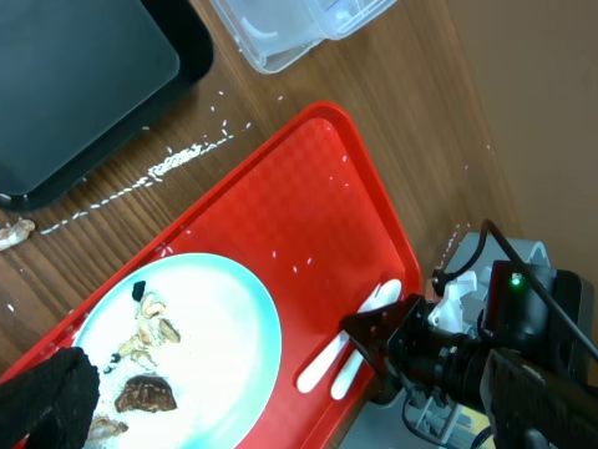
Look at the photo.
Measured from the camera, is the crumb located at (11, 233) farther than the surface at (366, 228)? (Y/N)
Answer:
N.
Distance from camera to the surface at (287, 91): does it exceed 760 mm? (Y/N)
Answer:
N.
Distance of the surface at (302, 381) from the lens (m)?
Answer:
Close to 0.420 m.
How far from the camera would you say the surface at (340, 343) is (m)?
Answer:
Roughly 0.454 m.
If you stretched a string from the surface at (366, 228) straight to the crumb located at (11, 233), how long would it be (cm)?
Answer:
Around 34.7 cm.
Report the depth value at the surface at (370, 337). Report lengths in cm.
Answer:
That's 40.0 cm.
